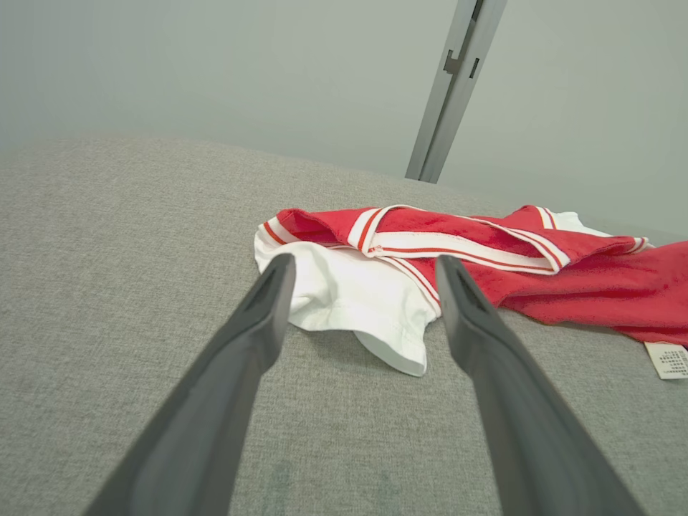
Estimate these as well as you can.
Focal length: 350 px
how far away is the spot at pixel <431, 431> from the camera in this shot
0.186 meters.

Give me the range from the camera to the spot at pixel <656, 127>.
0.683 meters.

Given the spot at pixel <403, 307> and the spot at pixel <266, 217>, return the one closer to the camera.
The spot at pixel <403, 307>.

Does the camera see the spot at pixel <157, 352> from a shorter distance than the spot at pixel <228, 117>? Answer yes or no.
Yes.

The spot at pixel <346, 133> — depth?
0.698 meters.

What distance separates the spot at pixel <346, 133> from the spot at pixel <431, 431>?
0.619 meters.

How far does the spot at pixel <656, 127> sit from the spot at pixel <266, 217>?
0.857 meters.

